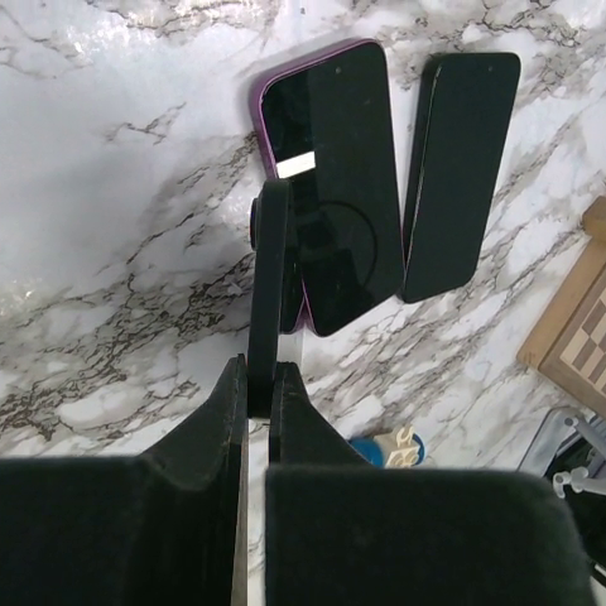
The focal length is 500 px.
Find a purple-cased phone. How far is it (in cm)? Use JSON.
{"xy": [332, 190], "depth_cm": 24.4}
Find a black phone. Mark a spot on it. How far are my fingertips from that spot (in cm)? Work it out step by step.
Where the fingertips would meet: pixel (266, 371), depth: about 14.9 cm
Black phone: pixel (458, 171), depth: about 28.9 cm
Forward = object depth - fingertip depth = 28.9 - 14.9 = 14.0 cm
Right of the fingertips: about 10.7 cm
Down from the fingertips: about -10.0 cm
Straight-line distance = sqrt(forward^2 + right^2 + down^2) = sqrt(14.0^2 + 10.7^2 + (-10.0)^2) = 20.3 cm
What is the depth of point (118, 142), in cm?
19.0
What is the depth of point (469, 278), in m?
0.345
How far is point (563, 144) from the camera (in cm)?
35.5
